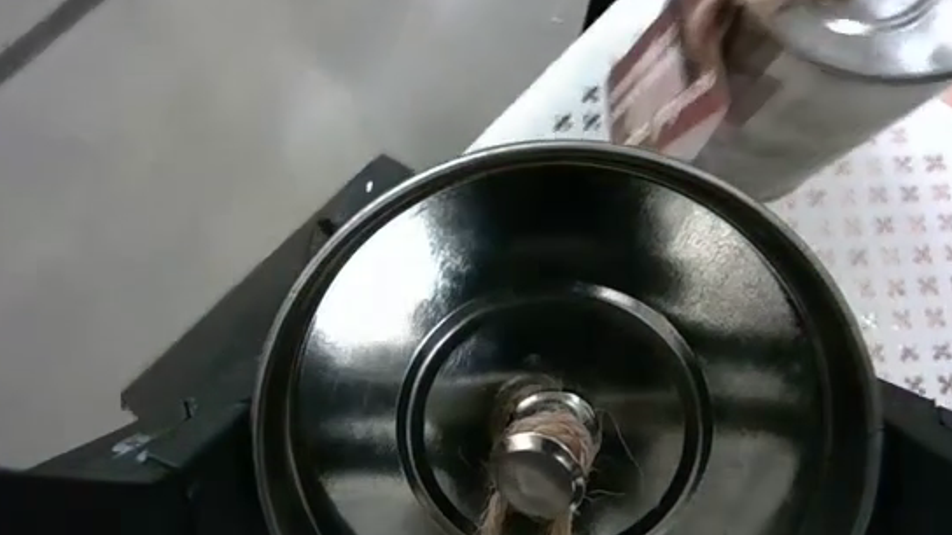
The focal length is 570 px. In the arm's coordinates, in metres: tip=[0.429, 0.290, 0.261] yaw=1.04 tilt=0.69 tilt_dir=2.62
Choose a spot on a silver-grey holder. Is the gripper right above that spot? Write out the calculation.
Silver-grey holder: at (564, 385)
Spot straight below the gripper: (541, 368)
Offset right in the image ≈ 0.001 m
Offset up in the image ≈ -0.006 m
Image right, in the arm's axes = (cos(yaw), sin(yaw)) = (cos(1.04), sin(1.04)) = (0.506, 0.862)
Image up, in the arm's axes = (-sin(yaw), cos(yaw)) = (-0.862, 0.506)
Move = offset right · image right + offset up · image up = 0.001 · (0.506, 0.862) + (-0.006) · (-0.862, 0.506) = (0.006, -0.002) m
New position = tip + move = (0.429, 0.290) + (0.006, -0.002) = (0.435, 0.288) m
Distance to move = √(0.006² + (-0.002)²) = 0.006 m
Lined up (within 0.02 m)? 0.006 < 0.02, so yes
